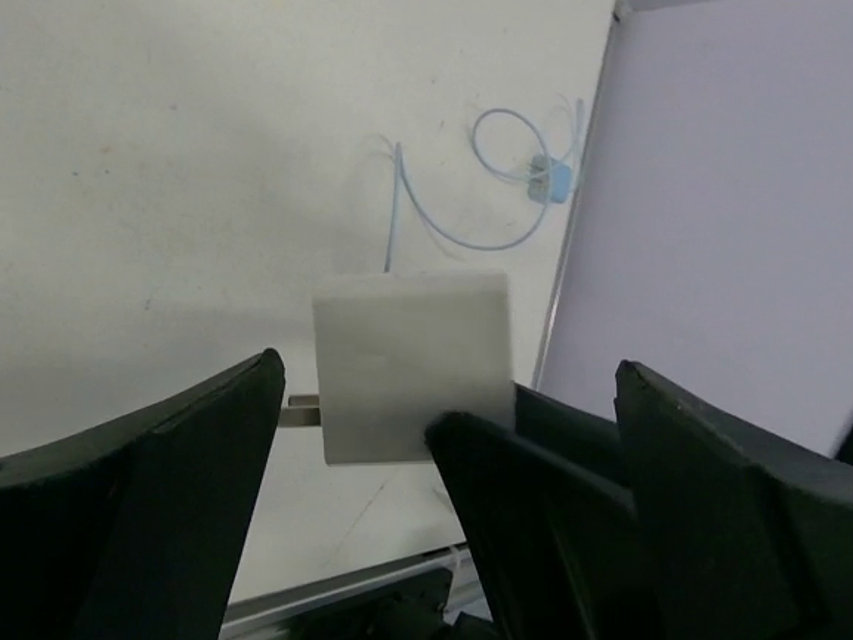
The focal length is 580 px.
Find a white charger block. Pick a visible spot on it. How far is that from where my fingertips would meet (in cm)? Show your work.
Where the fingertips would meet: at (447, 369), depth ≈ 14.9 cm
White charger block: at (411, 348), depth ≈ 16.0 cm
Ahead = object depth - fingertip depth = 16.0 - 14.9 = 1.1 cm
Right of the fingertips ≈ -1.0 cm
Down from the fingertips ≈ -0.5 cm
Distance = √(ahead² + right² + down²) = √(1.1² + (-1.0)² + (-0.5)²) = 1.6 cm
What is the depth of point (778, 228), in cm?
65.1
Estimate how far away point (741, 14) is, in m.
0.719
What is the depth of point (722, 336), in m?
0.662
